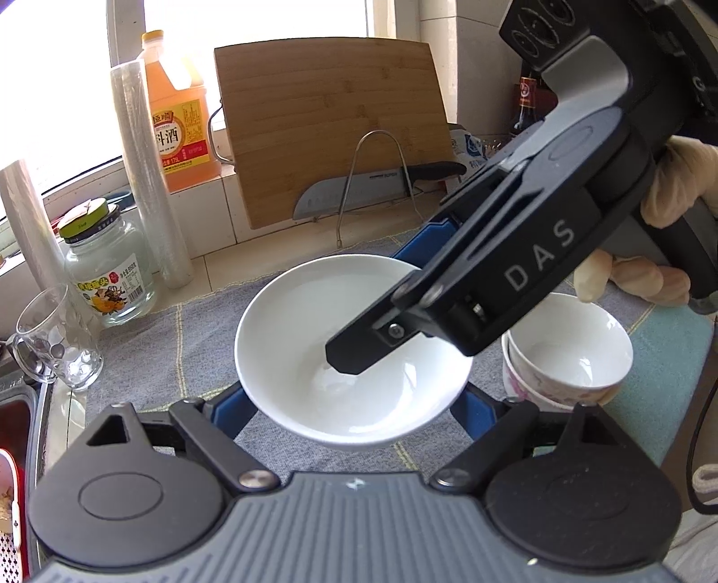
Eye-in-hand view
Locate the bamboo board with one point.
(332, 126)
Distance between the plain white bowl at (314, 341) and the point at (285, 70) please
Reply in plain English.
Straight-line distance, the plain white bowl at (314, 341) to the point at (285, 70): 37.6 cm.
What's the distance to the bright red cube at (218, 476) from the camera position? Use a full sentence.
I don't see the bright red cube anywhere in the frame.
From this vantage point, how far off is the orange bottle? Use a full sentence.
Measured from the camera, the orange bottle is 35.3 cm away.
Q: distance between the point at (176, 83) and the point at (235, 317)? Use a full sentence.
From the point at (176, 83) to the point at (235, 317) it is 33.3 cm.
